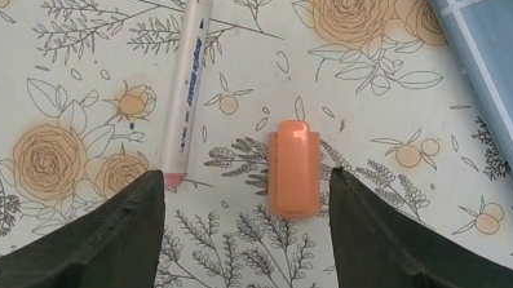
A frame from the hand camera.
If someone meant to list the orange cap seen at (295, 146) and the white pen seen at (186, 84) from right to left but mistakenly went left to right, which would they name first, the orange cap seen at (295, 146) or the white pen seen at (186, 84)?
The white pen

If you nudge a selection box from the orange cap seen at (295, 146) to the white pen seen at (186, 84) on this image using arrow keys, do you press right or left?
Left

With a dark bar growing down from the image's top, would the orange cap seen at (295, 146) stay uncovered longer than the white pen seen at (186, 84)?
Yes

